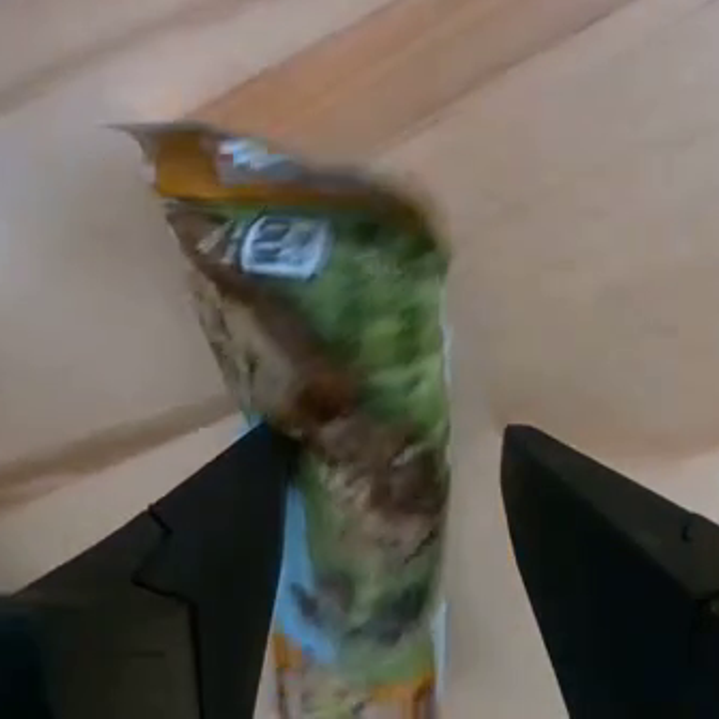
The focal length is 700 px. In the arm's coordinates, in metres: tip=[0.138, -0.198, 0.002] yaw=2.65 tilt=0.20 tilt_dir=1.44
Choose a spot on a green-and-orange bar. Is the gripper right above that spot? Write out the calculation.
Green-and-orange bar: at (334, 356)
Where the gripper would land: (405, 461)
Error right in the picture ≈ -0.011 m
Error up in the picture ≈ 0.021 m
Picture right, in the arm's axes = (cos(yaw), sin(yaw)) = (cos(2.65), sin(2.65)) = (-0.882, 0.472)
Picture up, in the arm's axes = (-sin(yaw), cos(yaw)) = (-0.472, -0.882)
Move = error right · picture right + error up · picture up = -0.011 · (-0.882, 0.472) + 0.021 · (-0.472, -0.882) = (0.000, -0.024) m
New position = tip + move = (0.138, -0.198) + (0.000, -0.024) = (0.138, -0.222) m
Length of the move = √(0.000² + (-0.024)²) = 0.024 m
Lined up (within 0.02 m)? 0.024 ≥ 0.02, so no
